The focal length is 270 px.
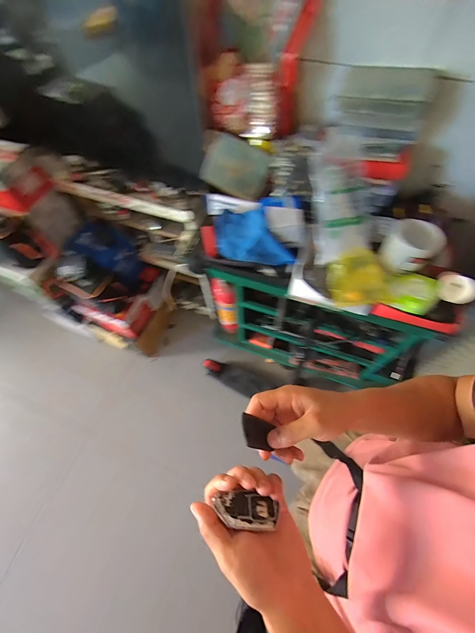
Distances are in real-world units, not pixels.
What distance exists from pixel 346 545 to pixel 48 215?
136.5 centimetres

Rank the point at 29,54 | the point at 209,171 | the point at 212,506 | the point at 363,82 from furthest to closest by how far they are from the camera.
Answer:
the point at 29,54 → the point at 209,171 → the point at 363,82 → the point at 212,506

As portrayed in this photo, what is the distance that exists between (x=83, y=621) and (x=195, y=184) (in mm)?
1798

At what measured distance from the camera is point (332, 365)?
4.344ft

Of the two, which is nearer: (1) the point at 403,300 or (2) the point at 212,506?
(2) the point at 212,506

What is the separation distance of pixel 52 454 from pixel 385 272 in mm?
1798

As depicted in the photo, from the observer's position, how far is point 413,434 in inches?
15.21

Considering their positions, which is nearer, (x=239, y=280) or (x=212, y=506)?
(x=212, y=506)

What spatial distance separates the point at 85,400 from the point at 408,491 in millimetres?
1736

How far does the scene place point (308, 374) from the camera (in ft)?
4.851

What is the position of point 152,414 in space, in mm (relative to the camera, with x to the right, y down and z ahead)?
(-456, 527, 1466)

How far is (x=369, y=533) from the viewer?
1.169 ft

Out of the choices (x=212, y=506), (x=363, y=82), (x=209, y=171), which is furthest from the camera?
(x=209, y=171)

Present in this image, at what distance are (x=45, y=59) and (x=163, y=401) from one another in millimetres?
1628

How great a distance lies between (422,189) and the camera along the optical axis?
0.866 meters

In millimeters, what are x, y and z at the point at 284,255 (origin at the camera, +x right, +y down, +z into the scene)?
(138, -182, 810)

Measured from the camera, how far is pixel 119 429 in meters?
1.400

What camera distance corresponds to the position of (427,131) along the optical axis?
74.6cm

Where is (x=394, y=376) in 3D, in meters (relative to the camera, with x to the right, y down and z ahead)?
(0.725, 0.278, 1.261)

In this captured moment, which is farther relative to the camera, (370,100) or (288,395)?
(370,100)

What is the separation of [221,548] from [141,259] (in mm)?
1278

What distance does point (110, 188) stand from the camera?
1039mm

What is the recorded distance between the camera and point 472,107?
0.714m
